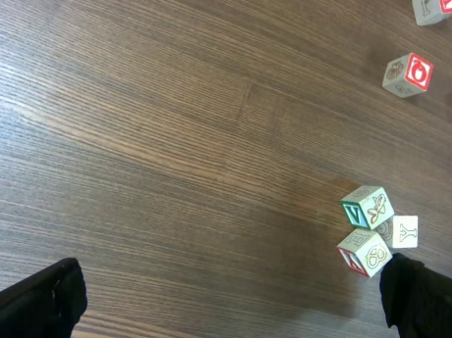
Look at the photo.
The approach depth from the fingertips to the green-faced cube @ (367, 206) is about 16.7cm.
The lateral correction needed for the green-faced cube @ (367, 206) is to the right.
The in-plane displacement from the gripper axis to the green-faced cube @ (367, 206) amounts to 11.6cm to the right and 8.7cm down.
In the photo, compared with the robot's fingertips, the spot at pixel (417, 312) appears lower.
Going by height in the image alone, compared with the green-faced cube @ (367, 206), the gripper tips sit lower.
